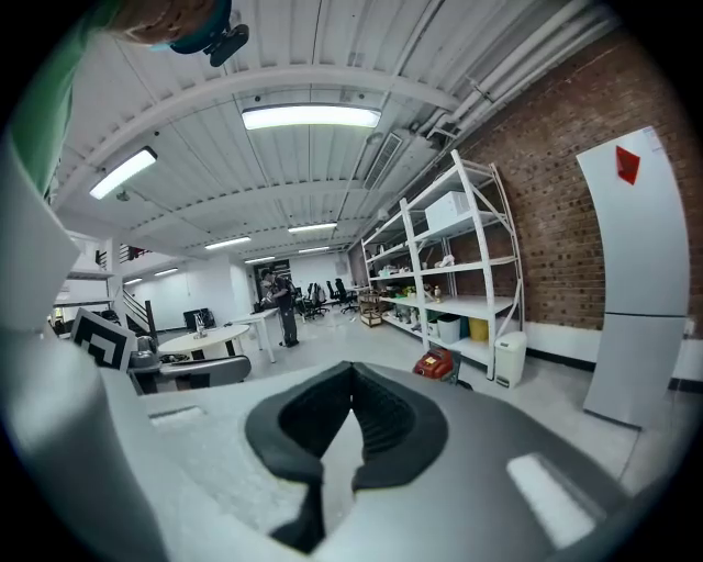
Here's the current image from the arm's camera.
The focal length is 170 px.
hey which is further back, point (241, 262) or the vacuum cleaner seen at (439, 364)
1) the vacuum cleaner seen at (439, 364)
2) point (241, 262)
=> 2
Which has the lower depth value, point (331, 179) or point (500, 202)?
1) point (331, 179)
2) point (500, 202)
=> 2
Depth to point (383, 155), please.
1) 1.16 m
2) 1.89 m
=> 2
